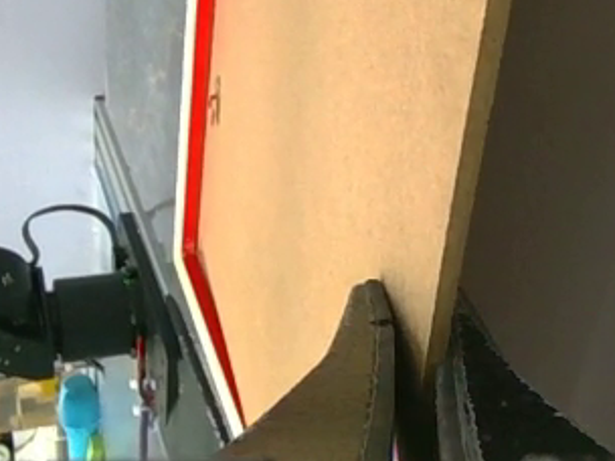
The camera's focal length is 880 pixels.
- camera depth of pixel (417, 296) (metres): 0.122
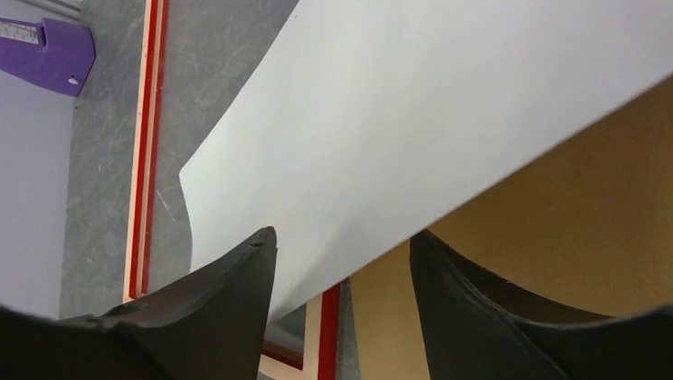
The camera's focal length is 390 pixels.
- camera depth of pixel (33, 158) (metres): 0.734
